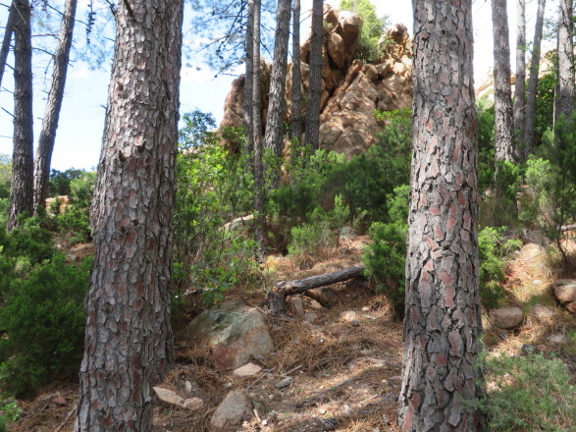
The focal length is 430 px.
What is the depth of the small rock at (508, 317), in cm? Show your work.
Endpoints: (489, 318), (523, 317)
True span: about 33.4 cm
Span in pixels = sqrt((523 - 489)^2 + (318 - 317)^2) = 34 px
Depth = focal length * true span / span in pixels = 430 * 33.4 / 34 = 422.4 cm
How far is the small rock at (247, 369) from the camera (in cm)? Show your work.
Endpoints: (235, 376), (259, 365)
True span: about 23.5 cm
Span in pixels = sqrt((259 - 235)^2 + (376 - 365)^2) = 26 px
Depth = focal length * true span / span in pixels = 430 * 23.5 / 26 = 388.7 cm
